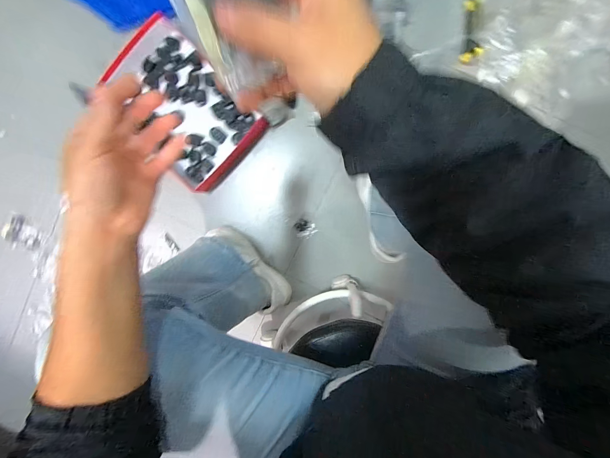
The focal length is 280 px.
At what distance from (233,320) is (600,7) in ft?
3.025

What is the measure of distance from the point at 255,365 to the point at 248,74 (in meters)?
0.330

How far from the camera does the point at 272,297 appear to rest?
0.590 m

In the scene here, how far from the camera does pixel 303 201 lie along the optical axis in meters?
0.679

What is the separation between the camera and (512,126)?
15.6cm

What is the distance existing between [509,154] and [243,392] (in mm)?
347

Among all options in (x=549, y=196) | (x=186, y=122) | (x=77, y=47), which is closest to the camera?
(x=549, y=196)

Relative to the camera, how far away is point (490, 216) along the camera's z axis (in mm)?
179

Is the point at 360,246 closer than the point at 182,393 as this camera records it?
No

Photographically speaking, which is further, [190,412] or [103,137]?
[190,412]

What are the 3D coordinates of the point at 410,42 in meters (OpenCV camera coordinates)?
(0.232, -0.412, 0.615)

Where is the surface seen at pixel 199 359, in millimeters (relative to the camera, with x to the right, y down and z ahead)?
(-119, 147, 314)

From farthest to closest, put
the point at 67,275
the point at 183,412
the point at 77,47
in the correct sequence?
the point at 77,47 > the point at 183,412 > the point at 67,275

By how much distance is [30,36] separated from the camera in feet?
3.788

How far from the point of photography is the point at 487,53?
584mm

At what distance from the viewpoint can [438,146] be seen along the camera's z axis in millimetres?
170

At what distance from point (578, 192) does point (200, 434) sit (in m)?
0.371

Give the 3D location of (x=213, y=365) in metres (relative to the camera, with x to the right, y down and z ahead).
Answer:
(-0.106, 0.157, 0.323)

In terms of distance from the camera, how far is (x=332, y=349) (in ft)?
1.510

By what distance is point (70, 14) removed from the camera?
1289 mm

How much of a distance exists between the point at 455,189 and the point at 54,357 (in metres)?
0.314

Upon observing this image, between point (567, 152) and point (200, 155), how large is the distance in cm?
68.5

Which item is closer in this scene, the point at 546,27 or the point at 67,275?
the point at 67,275
